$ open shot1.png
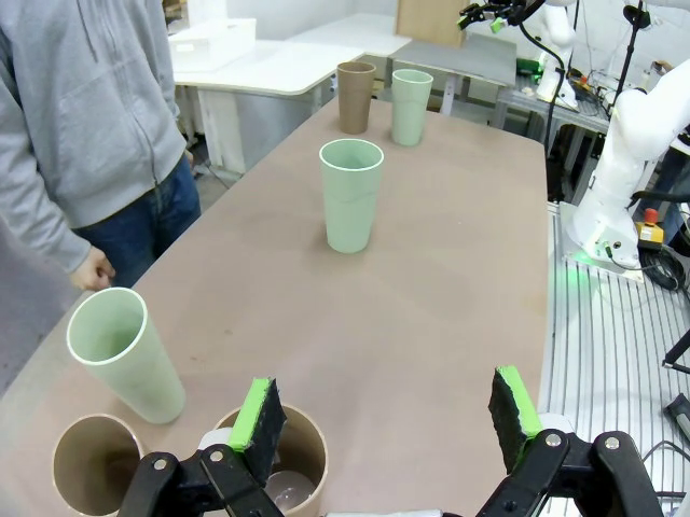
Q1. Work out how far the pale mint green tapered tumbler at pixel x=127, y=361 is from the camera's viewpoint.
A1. approximately 295 mm

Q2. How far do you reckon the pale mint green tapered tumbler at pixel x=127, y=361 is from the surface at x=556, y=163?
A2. approximately 2690 mm

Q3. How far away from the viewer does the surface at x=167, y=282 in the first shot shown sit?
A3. approximately 553 mm

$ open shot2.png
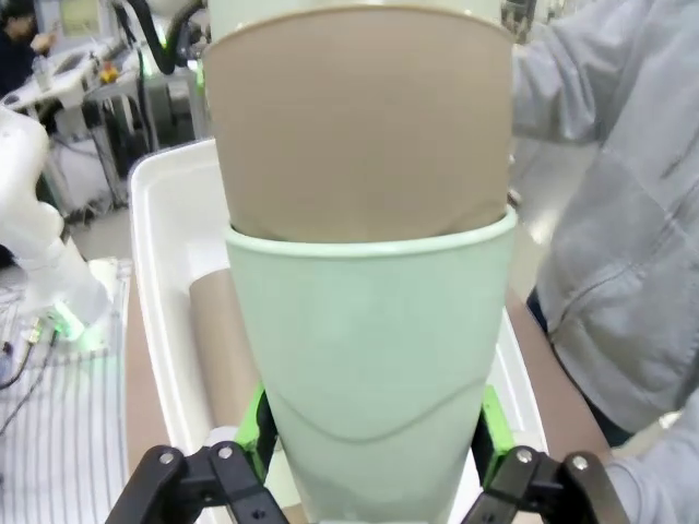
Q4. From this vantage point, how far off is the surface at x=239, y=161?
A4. approximately 70 mm

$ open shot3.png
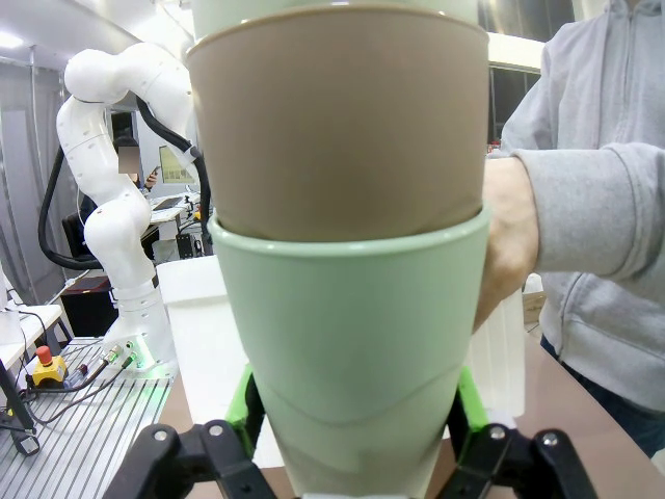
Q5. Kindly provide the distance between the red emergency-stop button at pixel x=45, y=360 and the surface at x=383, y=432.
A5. approximately 958 mm

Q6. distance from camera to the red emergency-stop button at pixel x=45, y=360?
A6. approximately 697 mm

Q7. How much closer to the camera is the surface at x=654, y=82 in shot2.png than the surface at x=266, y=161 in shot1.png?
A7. 503 mm

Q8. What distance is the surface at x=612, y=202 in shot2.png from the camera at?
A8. approximately 400 mm

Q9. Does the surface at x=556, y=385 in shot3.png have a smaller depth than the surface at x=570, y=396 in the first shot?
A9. yes

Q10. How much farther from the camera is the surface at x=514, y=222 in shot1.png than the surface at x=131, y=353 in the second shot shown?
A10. 201 mm

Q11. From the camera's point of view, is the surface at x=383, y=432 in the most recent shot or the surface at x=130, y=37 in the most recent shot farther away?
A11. the surface at x=130, y=37 in the most recent shot

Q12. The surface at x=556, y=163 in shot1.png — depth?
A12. approximately 2307 mm

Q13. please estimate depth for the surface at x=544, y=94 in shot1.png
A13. approximately 1672 mm

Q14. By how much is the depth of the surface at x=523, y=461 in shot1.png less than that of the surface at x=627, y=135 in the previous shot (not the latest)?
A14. 281 mm

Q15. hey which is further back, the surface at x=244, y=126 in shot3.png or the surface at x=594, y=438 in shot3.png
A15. the surface at x=594, y=438 in shot3.png

